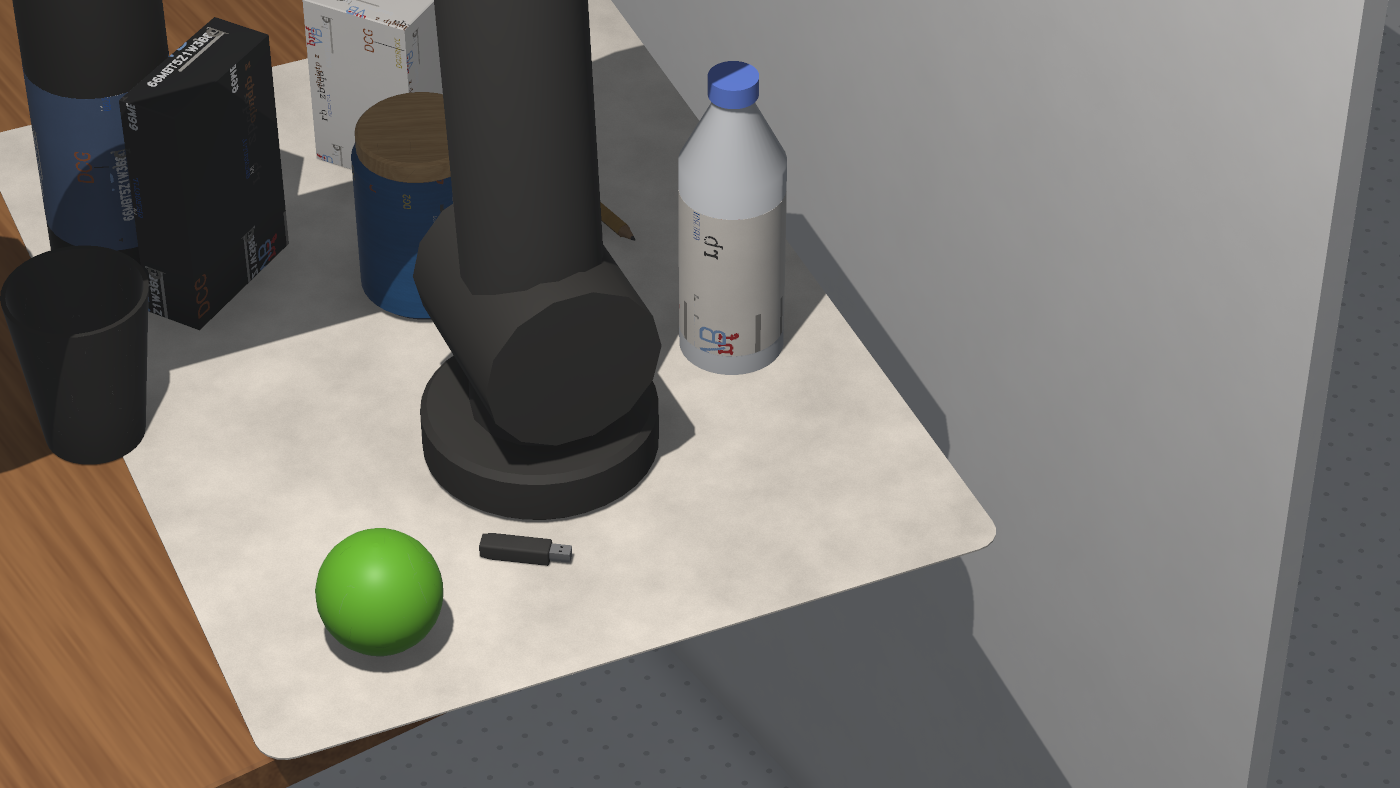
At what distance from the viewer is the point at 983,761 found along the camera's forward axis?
2813 millimetres

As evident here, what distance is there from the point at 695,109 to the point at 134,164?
81.1cm

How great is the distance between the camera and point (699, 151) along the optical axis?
203.1cm

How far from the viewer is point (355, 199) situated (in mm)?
2128

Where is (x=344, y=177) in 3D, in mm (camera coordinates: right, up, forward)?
(-232, 142, 2270)

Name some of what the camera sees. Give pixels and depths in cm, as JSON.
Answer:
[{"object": "ball", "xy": [379, 592], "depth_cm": 188.7}, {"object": "cup", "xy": [82, 348], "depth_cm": 198.4}]

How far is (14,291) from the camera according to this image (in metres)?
2.021

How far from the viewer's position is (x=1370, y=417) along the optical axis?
3.523m

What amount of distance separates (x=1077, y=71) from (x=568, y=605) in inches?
23.34

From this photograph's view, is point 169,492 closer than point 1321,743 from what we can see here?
Yes

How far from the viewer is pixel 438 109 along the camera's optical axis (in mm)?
2121

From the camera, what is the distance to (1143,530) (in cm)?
247.3

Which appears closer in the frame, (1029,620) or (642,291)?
(642,291)

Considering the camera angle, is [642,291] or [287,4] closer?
[642,291]

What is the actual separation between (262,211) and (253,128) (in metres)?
0.064

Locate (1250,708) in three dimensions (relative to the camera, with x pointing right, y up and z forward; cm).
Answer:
(38.7, -22.1, 244.0)

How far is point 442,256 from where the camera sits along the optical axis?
6.539ft

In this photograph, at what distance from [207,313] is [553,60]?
0.402m
